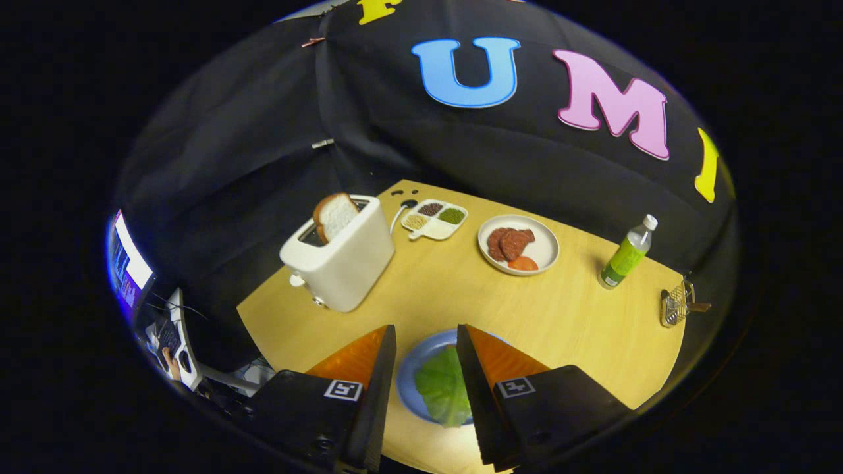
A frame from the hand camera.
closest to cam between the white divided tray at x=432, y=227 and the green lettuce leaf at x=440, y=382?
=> The green lettuce leaf is closest.
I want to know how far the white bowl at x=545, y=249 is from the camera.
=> Maybe 18.9 in.
